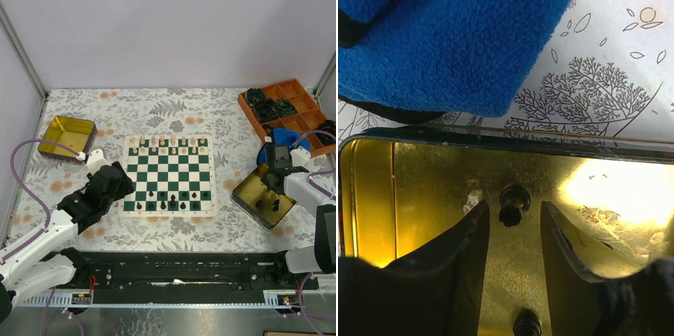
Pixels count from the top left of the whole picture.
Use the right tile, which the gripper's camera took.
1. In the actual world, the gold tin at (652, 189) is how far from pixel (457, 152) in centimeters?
10.9 cm
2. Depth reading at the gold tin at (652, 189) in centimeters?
16.1 cm
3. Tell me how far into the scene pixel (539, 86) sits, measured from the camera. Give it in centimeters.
16.2 cm
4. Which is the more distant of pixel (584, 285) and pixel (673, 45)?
pixel (673, 45)
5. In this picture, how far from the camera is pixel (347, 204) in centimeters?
13.1 cm
